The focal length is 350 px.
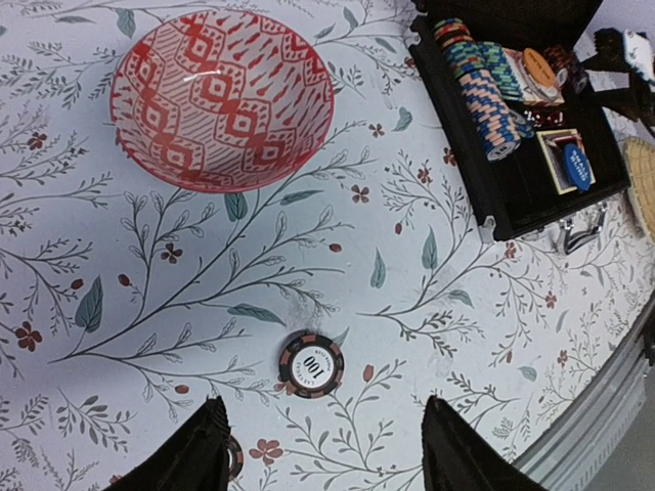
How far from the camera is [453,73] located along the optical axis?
251 mm

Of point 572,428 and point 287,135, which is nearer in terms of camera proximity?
point 287,135

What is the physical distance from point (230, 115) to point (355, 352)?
0.171m

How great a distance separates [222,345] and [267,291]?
0.042 m

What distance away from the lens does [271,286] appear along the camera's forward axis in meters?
0.207

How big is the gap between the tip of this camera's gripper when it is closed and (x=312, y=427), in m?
0.123

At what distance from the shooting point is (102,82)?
19.2 cm

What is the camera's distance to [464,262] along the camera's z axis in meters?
0.254

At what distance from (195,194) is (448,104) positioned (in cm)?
20.4

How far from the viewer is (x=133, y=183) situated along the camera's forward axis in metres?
0.190

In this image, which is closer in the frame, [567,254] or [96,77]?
[96,77]

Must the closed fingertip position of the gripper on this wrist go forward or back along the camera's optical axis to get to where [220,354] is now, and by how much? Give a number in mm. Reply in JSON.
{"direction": "forward", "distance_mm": 96}

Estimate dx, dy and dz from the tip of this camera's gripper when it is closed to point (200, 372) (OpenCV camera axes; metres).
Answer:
(-0.072, 0.025, 0.090)

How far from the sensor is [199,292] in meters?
0.193

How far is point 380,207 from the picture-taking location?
239 millimetres

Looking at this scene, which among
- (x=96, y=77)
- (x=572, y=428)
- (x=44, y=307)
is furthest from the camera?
(x=572, y=428)

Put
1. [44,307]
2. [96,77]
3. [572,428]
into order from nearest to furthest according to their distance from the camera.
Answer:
[44,307], [96,77], [572,428]

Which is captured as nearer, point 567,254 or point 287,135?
point 287,135

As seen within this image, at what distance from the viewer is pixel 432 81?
0.264 m

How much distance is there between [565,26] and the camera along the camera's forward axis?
0.322 metres

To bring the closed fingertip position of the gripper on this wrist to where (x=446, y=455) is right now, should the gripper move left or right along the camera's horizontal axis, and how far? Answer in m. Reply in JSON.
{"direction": "right", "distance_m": 0.030}

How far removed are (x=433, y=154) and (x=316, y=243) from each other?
0.404 feet

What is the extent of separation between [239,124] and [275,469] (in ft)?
0.719

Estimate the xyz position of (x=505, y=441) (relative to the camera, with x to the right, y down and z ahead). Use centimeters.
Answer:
(15.7, 17.4, 24.0)

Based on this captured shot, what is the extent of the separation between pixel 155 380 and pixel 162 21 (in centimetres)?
25.3

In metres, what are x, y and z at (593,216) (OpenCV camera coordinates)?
(0.321, -0.029, 0.332)

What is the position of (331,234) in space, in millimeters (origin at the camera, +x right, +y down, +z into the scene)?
(4, -4, 224)
